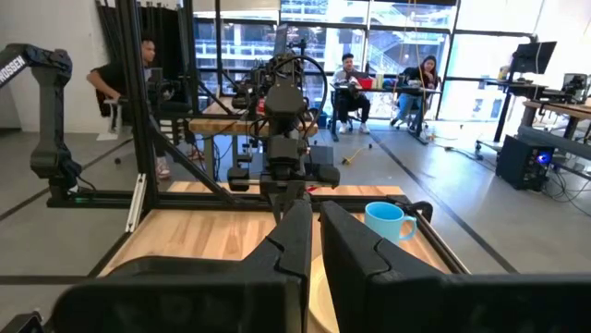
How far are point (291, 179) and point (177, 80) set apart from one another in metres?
1.815

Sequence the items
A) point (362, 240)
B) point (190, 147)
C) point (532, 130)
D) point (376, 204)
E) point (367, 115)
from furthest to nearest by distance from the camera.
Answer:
point (367, 115), point (532, 130), point (190, 147), point (376, 204), point (362, 240)

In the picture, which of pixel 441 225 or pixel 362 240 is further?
pixel 441 225

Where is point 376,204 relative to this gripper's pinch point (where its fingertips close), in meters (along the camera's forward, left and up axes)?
(0.626, -0.190, -0.077)

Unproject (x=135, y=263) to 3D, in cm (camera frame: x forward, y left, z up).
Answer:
(59.0, 31.5, -19.2)

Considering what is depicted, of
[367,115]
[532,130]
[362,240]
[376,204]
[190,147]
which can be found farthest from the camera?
[367,115]

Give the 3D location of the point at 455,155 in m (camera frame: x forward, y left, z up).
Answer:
(3.982, -2.147, 0.134)

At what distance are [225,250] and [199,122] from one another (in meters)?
1.277

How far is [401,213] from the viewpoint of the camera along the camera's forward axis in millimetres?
701

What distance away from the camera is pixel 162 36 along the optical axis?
142.14 inches

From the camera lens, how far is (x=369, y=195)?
3.048 feet

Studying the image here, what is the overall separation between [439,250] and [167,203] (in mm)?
712

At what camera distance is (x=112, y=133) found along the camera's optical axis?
4135 mm

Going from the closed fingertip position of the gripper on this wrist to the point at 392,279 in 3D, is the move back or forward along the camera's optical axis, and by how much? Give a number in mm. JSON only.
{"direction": "back", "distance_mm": 53}

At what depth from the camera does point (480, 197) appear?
2.913m

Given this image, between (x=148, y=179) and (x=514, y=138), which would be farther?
(x=514, y=138)

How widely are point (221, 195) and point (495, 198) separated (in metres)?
3.004

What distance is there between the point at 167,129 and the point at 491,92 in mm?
4858

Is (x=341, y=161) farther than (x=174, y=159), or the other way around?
(x=341, y=161)

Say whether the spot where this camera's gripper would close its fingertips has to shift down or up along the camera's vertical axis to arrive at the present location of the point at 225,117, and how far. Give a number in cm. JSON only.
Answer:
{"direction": "up", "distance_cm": 31.8}

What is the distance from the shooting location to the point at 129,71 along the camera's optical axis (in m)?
0.702

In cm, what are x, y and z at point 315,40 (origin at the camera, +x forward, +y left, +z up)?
(460.8, -32.1, 192.8)

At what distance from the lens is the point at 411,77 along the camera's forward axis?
4542 millimetres

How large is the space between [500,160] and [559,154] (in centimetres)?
49.9

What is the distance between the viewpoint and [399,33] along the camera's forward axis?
177.39 inches

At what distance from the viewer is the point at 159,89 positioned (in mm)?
1858

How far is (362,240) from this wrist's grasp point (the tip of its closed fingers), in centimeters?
3.6
